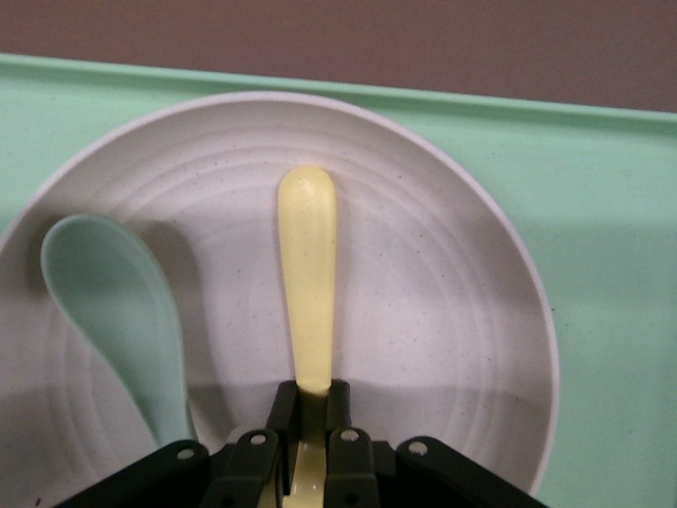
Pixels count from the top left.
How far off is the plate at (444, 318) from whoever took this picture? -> 0.160 m
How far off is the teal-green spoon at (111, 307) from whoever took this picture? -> 0.142 m
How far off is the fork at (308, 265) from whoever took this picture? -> 0.141 m
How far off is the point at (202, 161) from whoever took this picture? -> 0.144 m
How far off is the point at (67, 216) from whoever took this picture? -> 0.136 m
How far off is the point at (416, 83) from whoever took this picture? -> 0.159 m
